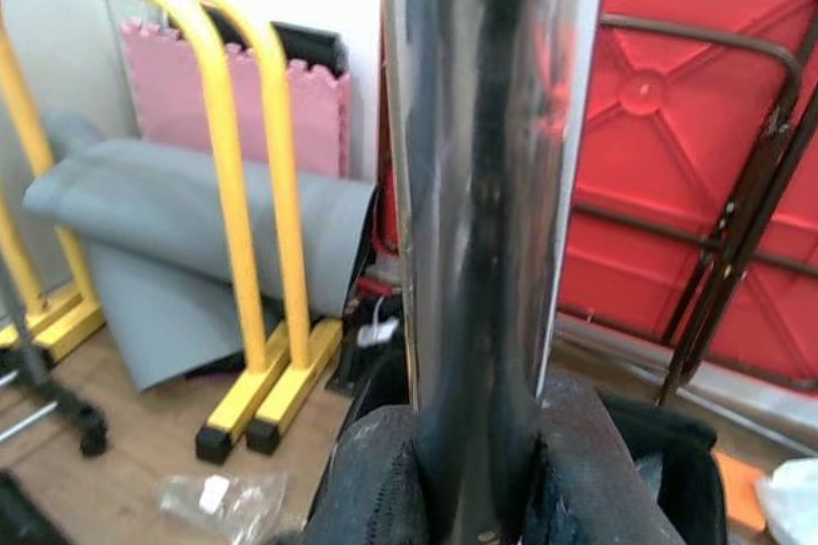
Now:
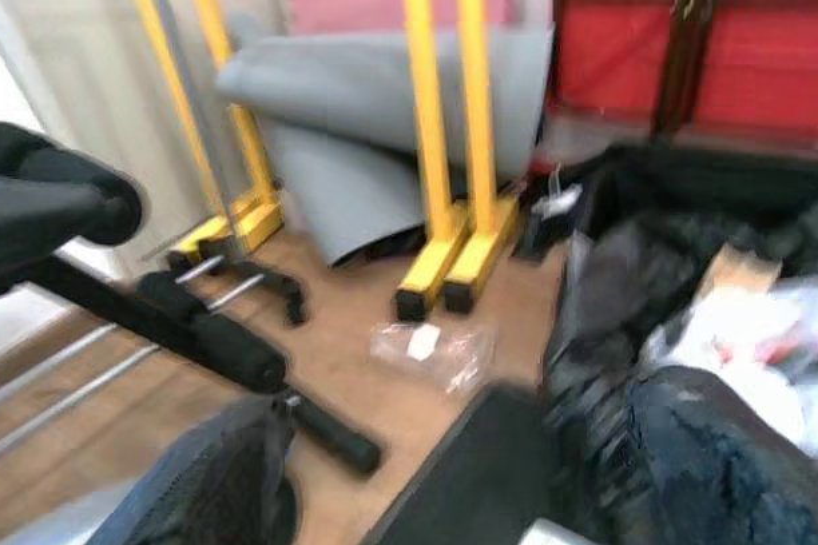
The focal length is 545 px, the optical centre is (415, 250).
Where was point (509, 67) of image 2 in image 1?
[328, 223]
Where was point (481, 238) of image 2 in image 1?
[296, 370]
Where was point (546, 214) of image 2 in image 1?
[363, 345]
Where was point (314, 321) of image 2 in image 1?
[113, 452]
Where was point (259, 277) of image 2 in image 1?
[55, 404]
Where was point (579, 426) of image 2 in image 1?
out of view
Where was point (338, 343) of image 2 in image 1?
[132, 482]
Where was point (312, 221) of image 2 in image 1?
[123, 344]
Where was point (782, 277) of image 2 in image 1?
hidden
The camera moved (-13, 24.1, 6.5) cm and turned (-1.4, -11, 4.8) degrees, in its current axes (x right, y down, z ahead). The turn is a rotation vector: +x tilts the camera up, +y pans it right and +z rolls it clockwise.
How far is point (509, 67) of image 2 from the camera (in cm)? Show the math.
Match in image 1: (328, 223)
Lens distortion: small
Corrected for the turn = (328, 223) rotated by (1.4, 11, -4.8) degrees = (431, 213)
Disparity in y = 213 - 67 = 146 px
Pixels from centre = 213 - 250 = -37 px
Depth = (focal length × move down - pixels from centre × move ahead) / disparity = (545 × 24.1 - (-37) × 6.5) / 146 = (13134.5 - (-240.5)) / 146 = 13375 / 146 = 91.6 cm
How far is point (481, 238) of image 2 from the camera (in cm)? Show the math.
Match in image 1: (296, 370)
Lens distortion: small
Corrected for the turn = (296, 370) rotated by (1.4, 11, -4.8) degrees = (412, 359)
Disparity in y = 359 - 238 = 121 px
Pixels from centre = 359 - 250 = 109 px
Depth = (focal length × move down - pixels from centre × move ahead) / disparity = (545 × 24.1 - 109 × 6.5) / 121 = (13134.5 - 708.5) / 121 = 12426 / 121 = 102.7 cm
